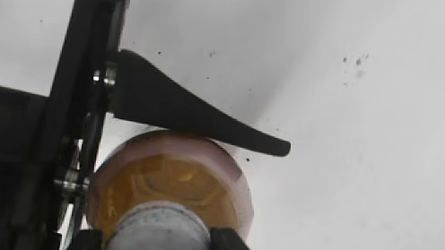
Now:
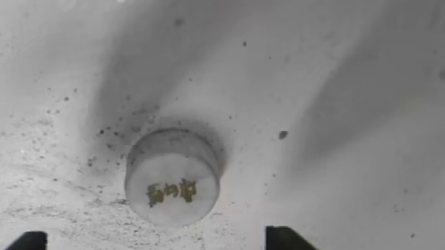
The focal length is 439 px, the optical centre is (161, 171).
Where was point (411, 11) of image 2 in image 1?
out of view
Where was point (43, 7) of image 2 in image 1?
[352, 231]
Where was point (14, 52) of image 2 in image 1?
[335, 245]
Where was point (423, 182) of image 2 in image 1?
out of view
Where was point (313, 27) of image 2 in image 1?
out of view
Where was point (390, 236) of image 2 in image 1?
out of view
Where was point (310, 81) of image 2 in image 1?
out of view
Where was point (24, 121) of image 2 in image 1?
out of view
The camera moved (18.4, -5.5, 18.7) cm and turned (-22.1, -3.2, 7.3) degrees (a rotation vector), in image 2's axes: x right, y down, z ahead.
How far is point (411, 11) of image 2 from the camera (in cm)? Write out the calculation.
Match in image 1: out of view, so can't triangulate
Depth ≈ 10.9 cm
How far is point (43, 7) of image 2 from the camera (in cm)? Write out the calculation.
Match in image 1: (352, 231)
Lens distortion: small
Corrected for the turn = (352, 231) rotated by (22.1, 3.2, -7.3) degrees = (384, 30)
Disparity in x = 384 - 43 = 341 px
Pixels from centre = 384 - 161 = 223 px
Depth = (focal length * move right - pixels from centre * move ahead) / disparity = (439 * 18.4 - 223 * 18.7) / 341 = (8077.6 - 4170.1) / 341 = 3907.5 / 341 = 11.5 cm
